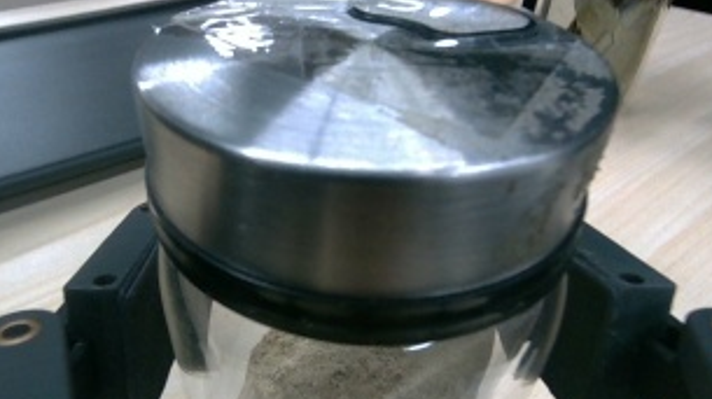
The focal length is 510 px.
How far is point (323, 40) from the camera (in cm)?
6.1
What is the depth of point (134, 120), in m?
0.266
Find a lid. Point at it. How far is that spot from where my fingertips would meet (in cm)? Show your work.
Where the fingertips would meet: pixel (346, 223), depth ≈ 11.4 cm
Lid: pixel (377, 120), depth ≈ 4.7 cm
Forward = object depth - fingertip depth = 4.7 - 11.4 = -6.7 cm
Right of the fingertips ≈ -0.3 cm
Down from the fingertips ≈ -1.4 cm
Straight-line distance = √(forward² + right² + down²) = √((-6.7)² + (-0.3)² + (-1.4)²) = 6.9 cm
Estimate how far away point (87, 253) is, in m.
0.194
